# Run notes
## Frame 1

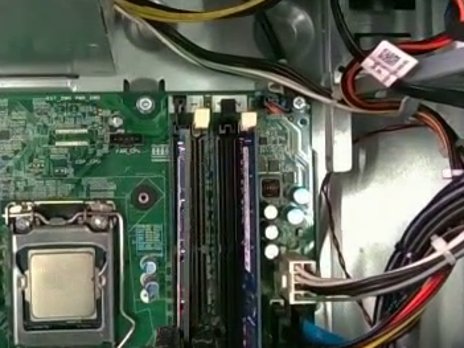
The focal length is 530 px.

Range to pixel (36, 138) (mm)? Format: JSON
{"estimate_mm": 232}
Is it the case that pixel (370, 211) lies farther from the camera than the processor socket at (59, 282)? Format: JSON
{"estimate": true}
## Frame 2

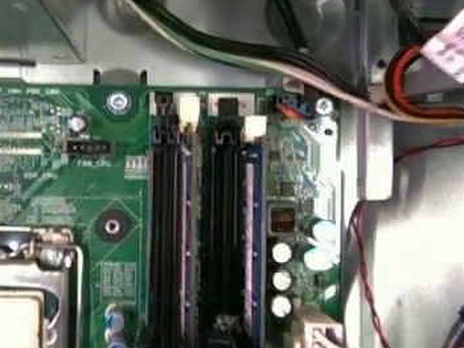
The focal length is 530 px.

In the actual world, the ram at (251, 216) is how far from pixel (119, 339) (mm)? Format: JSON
{"estimate_mm": 64}
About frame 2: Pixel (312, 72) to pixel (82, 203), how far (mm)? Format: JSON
{"estimate_mm": 92}
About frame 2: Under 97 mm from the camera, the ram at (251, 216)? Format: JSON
{"estimate": false}
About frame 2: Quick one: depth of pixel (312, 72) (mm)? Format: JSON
{"estimate_mm": 184}
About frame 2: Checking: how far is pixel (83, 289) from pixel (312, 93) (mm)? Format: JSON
{"estimate_mm": 105}
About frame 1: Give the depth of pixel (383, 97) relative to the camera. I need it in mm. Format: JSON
{"estimate_mm": 251}
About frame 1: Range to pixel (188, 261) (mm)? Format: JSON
{"estimate_mm": 242}
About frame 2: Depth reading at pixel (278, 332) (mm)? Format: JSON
{"estimate_mm": 183}
